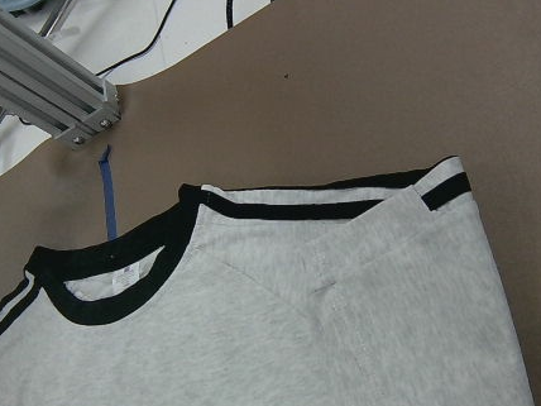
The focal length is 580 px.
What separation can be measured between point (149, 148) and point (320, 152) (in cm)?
16.7

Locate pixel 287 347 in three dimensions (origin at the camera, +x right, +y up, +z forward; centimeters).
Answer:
(1.1, -9.3, 37.0)

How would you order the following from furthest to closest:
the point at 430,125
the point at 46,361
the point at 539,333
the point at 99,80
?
the point at 99,80
the point at 46,361
the point at 430,125
the point at 539,333

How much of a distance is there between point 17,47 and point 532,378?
16.37 inches

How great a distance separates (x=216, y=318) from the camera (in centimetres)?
40.7

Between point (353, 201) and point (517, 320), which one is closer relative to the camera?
point (517, 320)

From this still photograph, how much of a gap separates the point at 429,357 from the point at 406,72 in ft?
0.637

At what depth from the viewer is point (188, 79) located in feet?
1.692

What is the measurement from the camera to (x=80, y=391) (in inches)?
17.61

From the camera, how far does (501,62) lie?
1.211 ft

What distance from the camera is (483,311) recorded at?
31.5 centimetres

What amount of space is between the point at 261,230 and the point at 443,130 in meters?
0.141

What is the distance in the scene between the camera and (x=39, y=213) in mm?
557

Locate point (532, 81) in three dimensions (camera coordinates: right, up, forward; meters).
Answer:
(0.159, 0.074, 0.354)

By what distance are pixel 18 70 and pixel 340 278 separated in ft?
0.983

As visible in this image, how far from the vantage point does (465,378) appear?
30.7 centimetres

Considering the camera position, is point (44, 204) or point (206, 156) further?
point (44, 204)

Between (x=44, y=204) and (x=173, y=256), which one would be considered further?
(x=44, y=204)

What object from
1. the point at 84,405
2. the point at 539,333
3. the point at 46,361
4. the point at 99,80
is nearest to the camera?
the point at 539,333

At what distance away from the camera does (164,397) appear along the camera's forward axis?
1.329 feet

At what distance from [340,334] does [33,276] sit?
299 mm

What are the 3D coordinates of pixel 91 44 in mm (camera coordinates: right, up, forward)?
(-238, 210, 806)

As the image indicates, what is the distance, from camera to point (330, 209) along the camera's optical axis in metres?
0.392
